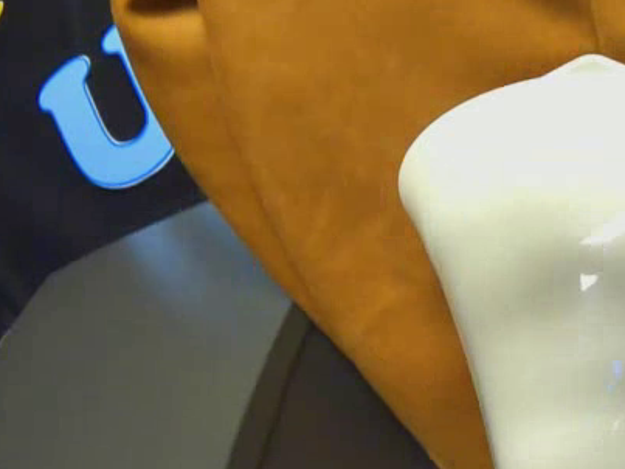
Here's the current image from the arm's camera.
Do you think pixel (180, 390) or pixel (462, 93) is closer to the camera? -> pixel (462, 93)
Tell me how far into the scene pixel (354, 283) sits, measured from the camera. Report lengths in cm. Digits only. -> 19.4
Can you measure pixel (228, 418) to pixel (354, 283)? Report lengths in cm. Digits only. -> 7.9
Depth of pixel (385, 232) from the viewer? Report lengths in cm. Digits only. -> 18.7
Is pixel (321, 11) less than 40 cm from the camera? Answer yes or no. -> yes
